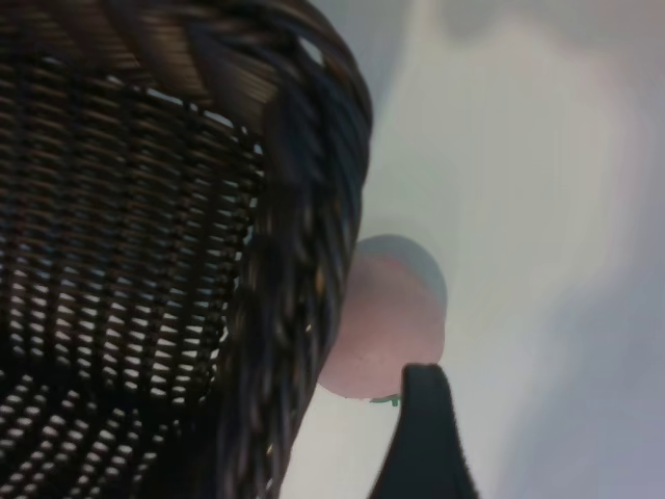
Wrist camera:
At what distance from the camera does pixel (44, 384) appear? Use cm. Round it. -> Roughly 28cm.
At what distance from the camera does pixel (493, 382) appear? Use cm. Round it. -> Roughly 27cm.
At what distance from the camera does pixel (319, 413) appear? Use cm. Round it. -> Roughly 27cm.
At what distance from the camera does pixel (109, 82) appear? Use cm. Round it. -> Roughly 26cm.
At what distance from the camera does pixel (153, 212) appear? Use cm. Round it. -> Roughly 27cm.
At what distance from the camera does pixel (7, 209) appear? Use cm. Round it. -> Roughly 27cm.
